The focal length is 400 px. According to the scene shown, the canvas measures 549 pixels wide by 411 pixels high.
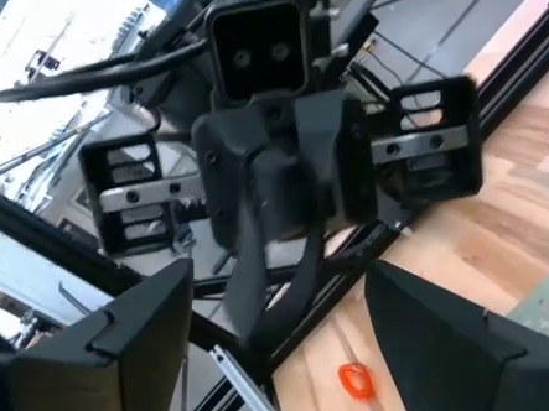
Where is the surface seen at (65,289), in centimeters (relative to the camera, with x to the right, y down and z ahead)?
(-187.7, 75.0, 345.4)

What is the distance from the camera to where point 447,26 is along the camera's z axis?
279.2cm

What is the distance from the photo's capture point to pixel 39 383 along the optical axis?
3.8 cm

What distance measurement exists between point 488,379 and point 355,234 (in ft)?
1.971

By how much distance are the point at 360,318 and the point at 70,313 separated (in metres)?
3.720

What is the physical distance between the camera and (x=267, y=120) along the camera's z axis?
0.179 metres

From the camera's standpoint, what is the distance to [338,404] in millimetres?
502

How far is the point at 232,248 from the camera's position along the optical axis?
0.177 m

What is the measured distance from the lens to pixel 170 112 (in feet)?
0.833

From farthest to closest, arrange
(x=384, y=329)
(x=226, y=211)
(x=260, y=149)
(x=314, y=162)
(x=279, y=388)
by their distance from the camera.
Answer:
(x=279, y=388) → (x=226, y=211) → (x=260, y=149) → (x=314, y=162) → (x=384, y=329)

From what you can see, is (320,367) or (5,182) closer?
(320,367)

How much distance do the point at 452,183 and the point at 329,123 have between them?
8.2 centimetres

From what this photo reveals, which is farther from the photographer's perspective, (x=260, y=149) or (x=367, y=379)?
(x=367, y=379)

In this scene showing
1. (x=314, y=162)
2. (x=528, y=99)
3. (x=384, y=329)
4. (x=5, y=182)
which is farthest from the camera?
(x=5, y=182)

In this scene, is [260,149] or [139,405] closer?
[139,405]

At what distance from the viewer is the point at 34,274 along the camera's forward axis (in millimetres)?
3485

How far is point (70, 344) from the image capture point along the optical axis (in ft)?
0.195

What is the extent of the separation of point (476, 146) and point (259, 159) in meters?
0.112

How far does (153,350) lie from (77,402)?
0.027 m

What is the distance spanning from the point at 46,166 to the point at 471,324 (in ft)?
12.917

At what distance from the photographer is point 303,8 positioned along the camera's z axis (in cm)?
18.8

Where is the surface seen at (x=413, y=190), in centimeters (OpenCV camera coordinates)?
(6.8, -0.8, 20.5)

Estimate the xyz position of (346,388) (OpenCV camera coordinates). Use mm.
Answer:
(87, 223, 498)
